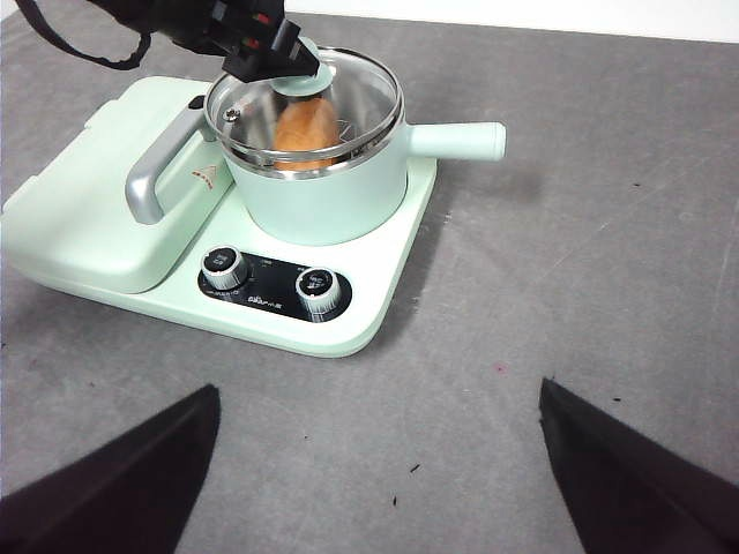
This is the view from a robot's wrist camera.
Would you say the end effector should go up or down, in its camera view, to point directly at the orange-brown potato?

Head up to aim at the orange-brown potato.

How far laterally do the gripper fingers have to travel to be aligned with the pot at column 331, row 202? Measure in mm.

That's 37 mm to the left.

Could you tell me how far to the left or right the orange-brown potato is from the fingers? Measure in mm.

My estimate is 58 mm to the left.

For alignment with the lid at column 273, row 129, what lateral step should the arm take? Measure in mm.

It comes to 88 mm to the left.

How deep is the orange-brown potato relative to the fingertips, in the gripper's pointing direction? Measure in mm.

Looks like 326 mm.

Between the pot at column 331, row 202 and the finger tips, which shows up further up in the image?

In the image, the pot at column 331, row 202 appears further up.

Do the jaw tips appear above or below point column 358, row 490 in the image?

The jaw tips appear above point column 358, row 490 in the image.

